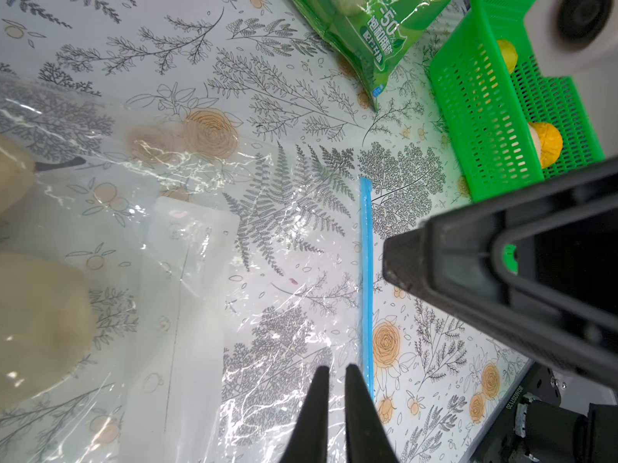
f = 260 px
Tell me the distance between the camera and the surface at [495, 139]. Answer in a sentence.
That's 29.2 centimeters.
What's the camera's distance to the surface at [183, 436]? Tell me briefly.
17.8 centimeters.
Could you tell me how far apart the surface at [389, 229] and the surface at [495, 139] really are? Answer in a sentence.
It's about 17.0 centimeters.
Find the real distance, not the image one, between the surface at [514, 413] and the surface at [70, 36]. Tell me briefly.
Straight line: 55.2 centimeters.
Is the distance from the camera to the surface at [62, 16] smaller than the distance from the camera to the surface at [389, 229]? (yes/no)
yes
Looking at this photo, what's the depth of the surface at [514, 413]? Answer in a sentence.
The surface at [514, 413] sits about 31.0 centimeters away.
